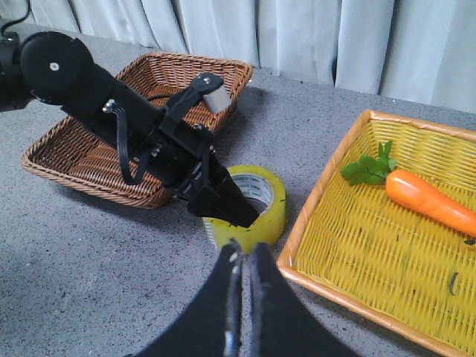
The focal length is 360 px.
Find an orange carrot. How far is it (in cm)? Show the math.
Pixel: (407, 189)
Edges: (426, 215), (439, 191)
Apparent size = sqrt((439 - 426)**2 + (215 - 191)**2) = 27 px
Actual size ~ 3.2 cm
Distance from the camera = focal length * actual size / apparent size = 360 * 3.2 / 27 = 42.7 cm
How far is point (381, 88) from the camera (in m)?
0.655
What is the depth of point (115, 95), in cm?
30.7
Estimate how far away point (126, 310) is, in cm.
41.8
